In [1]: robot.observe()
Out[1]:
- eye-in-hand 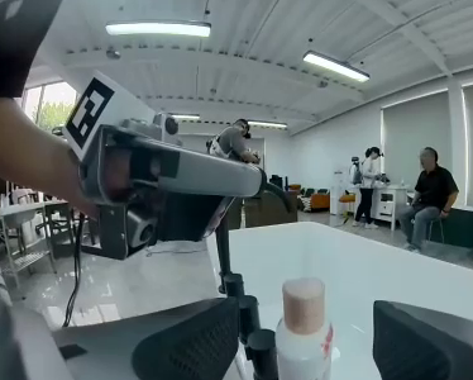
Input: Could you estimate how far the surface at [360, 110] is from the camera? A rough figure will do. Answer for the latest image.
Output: about 3.9 m
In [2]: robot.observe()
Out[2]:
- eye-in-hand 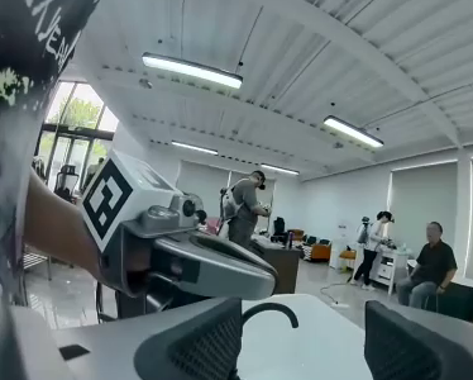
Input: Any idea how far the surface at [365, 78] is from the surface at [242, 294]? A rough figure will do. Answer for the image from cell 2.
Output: about 2.7 m
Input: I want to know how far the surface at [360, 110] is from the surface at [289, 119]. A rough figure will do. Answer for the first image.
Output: about 2.0 m
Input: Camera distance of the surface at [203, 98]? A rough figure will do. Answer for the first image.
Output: about 4.8 m
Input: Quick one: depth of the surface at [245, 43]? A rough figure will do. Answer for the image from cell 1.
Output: about 2.7 m
